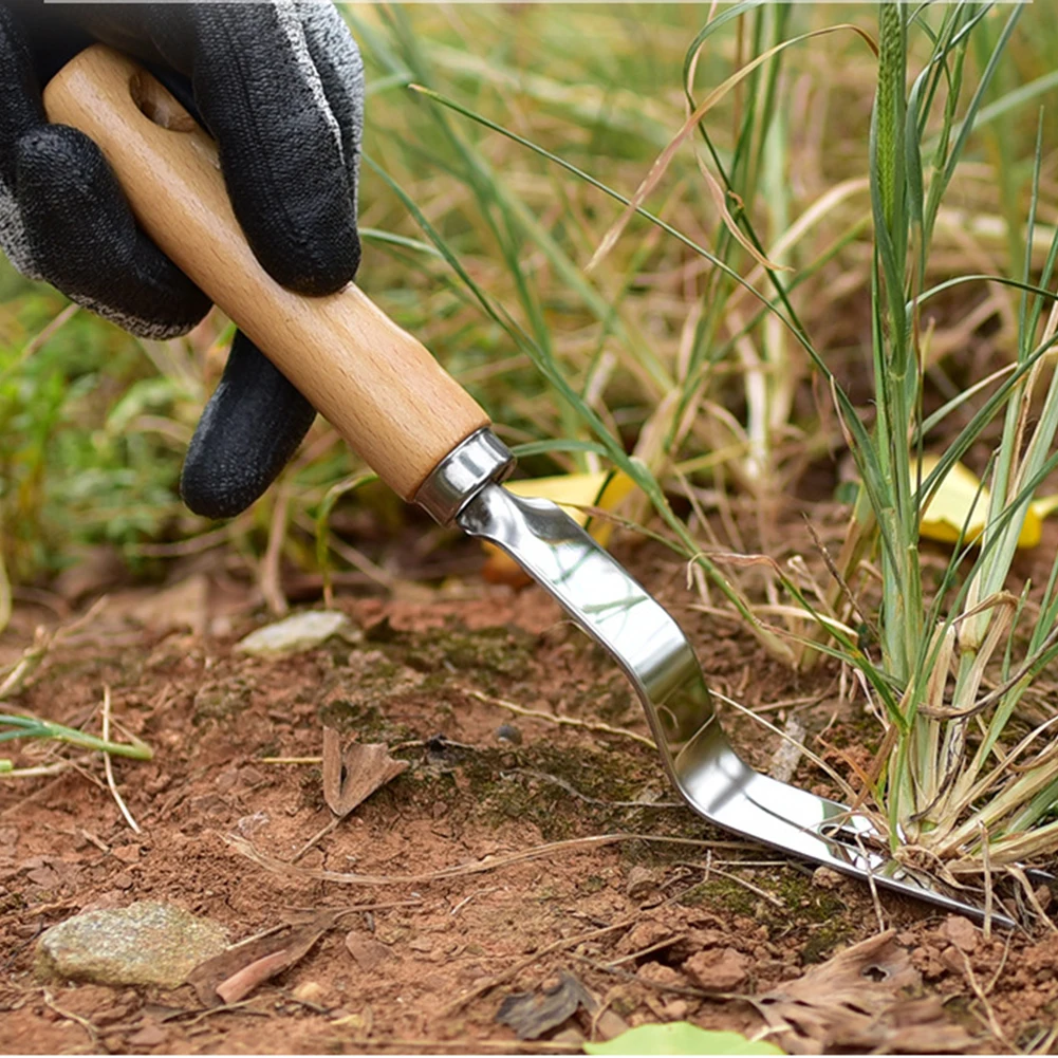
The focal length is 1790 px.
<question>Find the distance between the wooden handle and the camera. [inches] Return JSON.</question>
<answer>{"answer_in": 16.6}</answer>
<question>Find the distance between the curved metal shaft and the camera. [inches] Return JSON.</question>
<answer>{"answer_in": 16.1}</answer>
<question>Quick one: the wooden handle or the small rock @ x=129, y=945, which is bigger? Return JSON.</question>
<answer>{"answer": "wooden handle"}</answer>
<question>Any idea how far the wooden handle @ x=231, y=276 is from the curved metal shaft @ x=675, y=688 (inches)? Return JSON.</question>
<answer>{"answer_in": 5.6}</answer>
